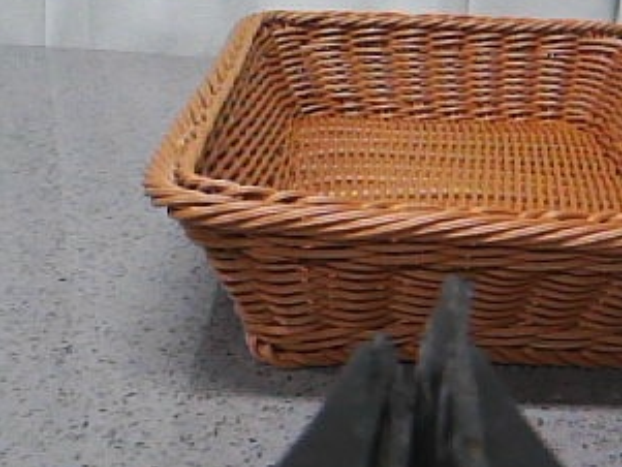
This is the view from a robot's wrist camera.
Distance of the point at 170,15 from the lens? approx. 781 mm
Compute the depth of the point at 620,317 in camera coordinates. approx. 316 mm
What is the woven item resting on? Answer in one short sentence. The woven basket is resting on a speckled grey surface.
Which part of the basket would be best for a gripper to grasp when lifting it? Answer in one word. Rim
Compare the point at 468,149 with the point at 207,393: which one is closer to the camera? the point at 207,393
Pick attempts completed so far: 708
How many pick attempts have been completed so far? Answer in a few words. 708 pick attempts
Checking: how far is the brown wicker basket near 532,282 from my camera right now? approx. 302 mm
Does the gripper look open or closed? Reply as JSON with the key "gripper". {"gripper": "closed"}
